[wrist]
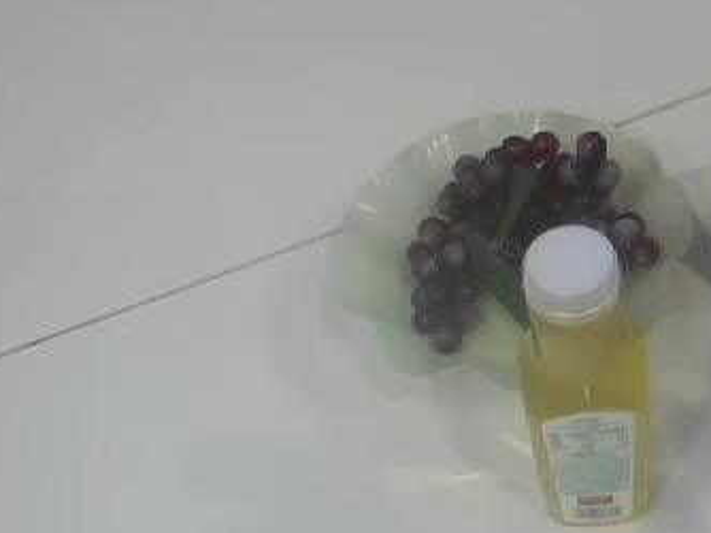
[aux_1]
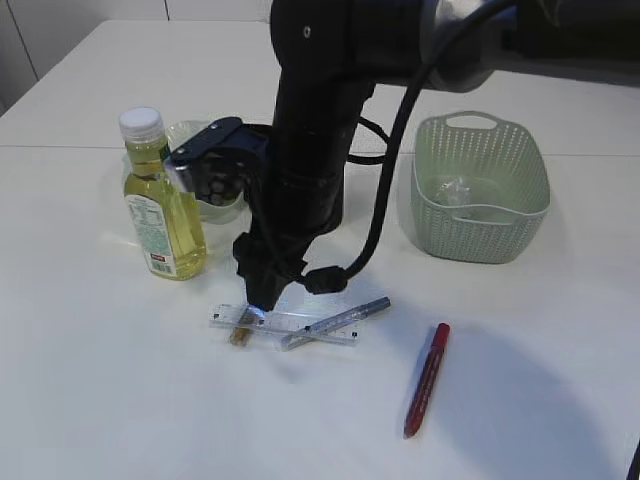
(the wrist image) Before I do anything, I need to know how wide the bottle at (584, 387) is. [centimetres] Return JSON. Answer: {"answer_cm": 6.0}
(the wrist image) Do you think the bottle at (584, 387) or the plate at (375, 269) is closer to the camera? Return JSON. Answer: {"answer": "bottle"}
